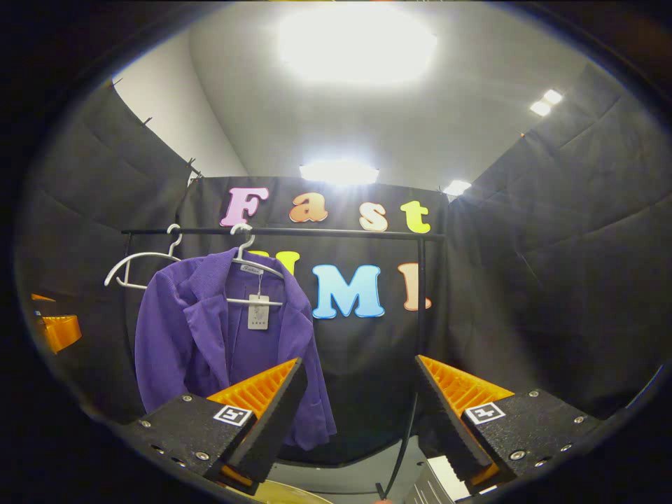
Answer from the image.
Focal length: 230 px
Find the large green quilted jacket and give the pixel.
I don't see the large green quilted jacket anywhere in the frame.
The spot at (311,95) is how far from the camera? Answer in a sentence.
Relative to the camera, the spot at (311,95) sits at a depth of 68.9 inches.
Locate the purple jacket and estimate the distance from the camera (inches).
(218,343), 14.1 inches
